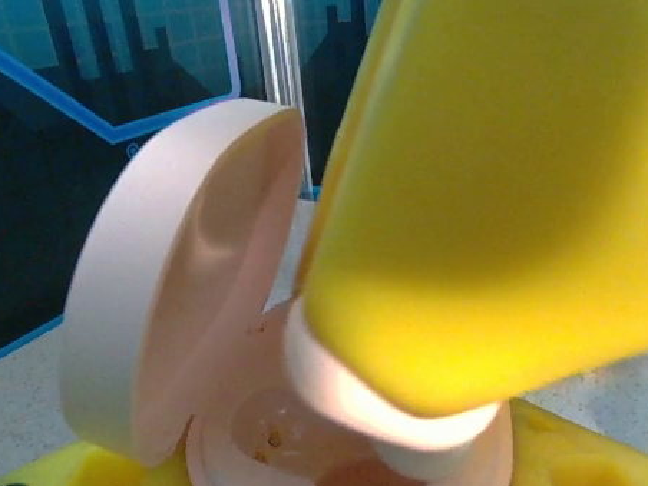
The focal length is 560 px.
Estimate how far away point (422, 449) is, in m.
0.054
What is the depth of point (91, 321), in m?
0.051
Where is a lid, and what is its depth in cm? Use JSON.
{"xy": [144, 251], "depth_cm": 5.1}
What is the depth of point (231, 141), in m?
0.063
